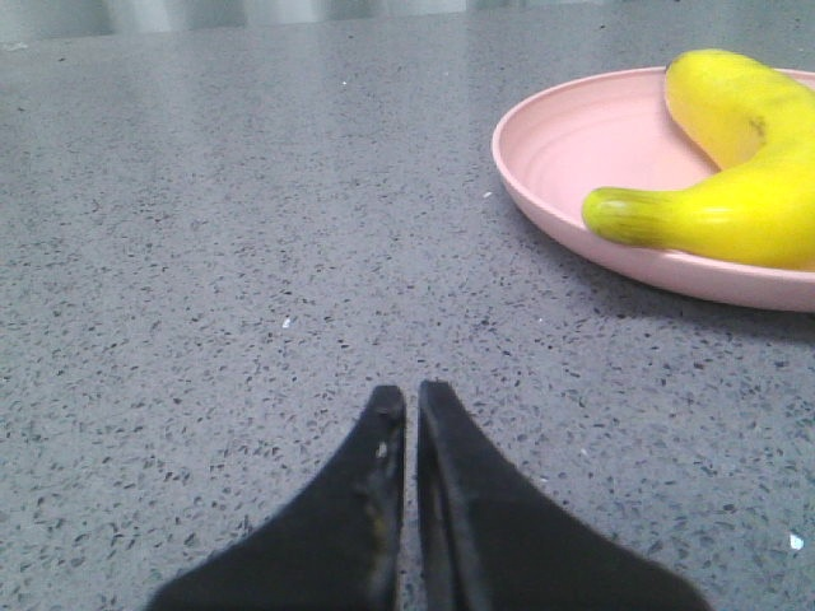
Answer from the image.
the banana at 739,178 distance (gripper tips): 0.143 m
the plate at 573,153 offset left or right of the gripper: right by 0.085 m
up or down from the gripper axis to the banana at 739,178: up
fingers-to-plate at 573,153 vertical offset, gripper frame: up by 0.022 m
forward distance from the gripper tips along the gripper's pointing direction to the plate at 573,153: 0.214 m
